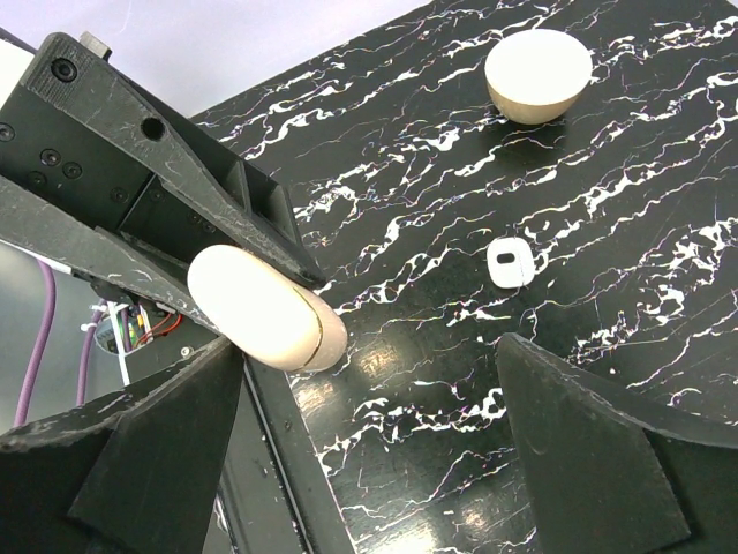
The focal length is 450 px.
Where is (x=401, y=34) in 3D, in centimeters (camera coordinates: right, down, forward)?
(4.1, -35.7, 64.6)

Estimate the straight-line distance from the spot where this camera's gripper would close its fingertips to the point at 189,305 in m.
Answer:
0.063

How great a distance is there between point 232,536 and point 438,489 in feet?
0.651

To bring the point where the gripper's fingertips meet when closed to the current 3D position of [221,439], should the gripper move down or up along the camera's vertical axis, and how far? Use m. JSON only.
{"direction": "down", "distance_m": 0.025}

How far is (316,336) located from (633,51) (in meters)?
0.638

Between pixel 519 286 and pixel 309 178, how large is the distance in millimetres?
288

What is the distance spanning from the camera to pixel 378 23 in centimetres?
66.4

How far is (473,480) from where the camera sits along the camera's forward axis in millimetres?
409

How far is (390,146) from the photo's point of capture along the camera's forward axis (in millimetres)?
571

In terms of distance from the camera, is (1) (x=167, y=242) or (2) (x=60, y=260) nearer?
(2) (x=60, y=260)

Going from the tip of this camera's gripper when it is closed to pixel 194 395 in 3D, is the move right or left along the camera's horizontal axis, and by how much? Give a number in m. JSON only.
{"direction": "left", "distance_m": 0.041}

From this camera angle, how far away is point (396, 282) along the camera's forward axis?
497 mm

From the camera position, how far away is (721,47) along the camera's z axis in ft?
1.802

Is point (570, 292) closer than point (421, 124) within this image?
Yes

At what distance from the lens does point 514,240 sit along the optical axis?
472 mm

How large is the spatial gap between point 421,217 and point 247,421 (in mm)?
292

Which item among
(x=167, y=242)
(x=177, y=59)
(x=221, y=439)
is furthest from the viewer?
(x=177, y=59)

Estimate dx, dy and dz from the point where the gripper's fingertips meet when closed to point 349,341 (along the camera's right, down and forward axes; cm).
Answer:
(-2.3, 4.3, 33.0)

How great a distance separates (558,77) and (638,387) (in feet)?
1.131

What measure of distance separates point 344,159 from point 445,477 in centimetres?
38.5

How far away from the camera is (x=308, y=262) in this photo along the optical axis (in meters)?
0.162

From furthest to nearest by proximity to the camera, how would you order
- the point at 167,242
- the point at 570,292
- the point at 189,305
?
the point at 570,292, the point at 167,242, the point at 189,305

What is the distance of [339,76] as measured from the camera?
2.077 ft

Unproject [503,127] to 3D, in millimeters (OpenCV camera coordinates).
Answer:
(160, -190, 554)

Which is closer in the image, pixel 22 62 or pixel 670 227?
pixel 22 62

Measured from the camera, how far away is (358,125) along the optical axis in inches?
23.35

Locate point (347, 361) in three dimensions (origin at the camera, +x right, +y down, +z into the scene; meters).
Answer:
(-0.027, 0.083, 0.471)
